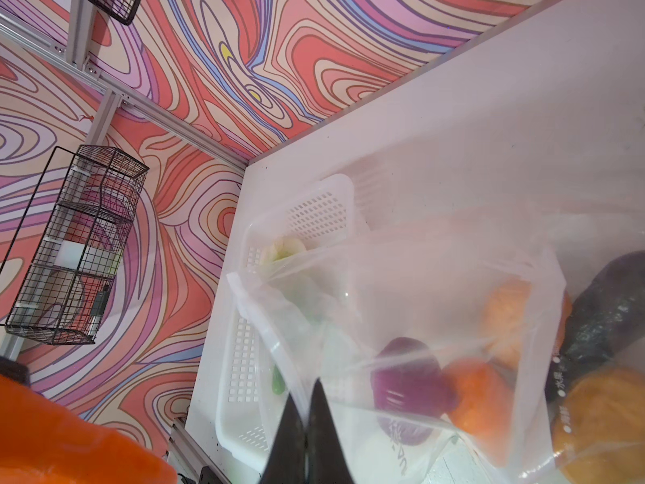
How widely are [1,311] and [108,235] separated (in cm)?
22.0

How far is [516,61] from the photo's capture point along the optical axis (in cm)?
37.4

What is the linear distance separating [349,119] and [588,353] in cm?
50.7

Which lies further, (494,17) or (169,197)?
(169,197)

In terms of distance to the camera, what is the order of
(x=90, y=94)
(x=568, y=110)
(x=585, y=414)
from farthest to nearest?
1. (x=90, y=94)
2. (x=568, y=110)
3. (x=585, y=414)

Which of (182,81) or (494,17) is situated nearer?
(494,17)

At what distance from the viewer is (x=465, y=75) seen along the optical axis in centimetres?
42.1

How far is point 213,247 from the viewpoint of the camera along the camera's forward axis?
82.2 cm

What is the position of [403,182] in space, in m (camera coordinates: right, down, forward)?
(0.126, -0.089, 0.437)

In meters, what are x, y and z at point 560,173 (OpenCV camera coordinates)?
(0.253, -0.069, 0.304)

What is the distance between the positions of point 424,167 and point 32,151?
792mm

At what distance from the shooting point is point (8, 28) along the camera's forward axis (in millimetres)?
517

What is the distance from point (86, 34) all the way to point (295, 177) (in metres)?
0.497

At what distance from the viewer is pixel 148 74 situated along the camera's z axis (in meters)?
0.626

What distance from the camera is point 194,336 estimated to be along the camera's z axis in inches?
29.90

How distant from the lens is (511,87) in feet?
1.210

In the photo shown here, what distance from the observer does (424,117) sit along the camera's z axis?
44.9 cm

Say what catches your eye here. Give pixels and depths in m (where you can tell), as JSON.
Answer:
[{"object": "zip-top bag", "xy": [437, 259]}, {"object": "dark cucumber", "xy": [622, 309], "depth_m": 0.232}]
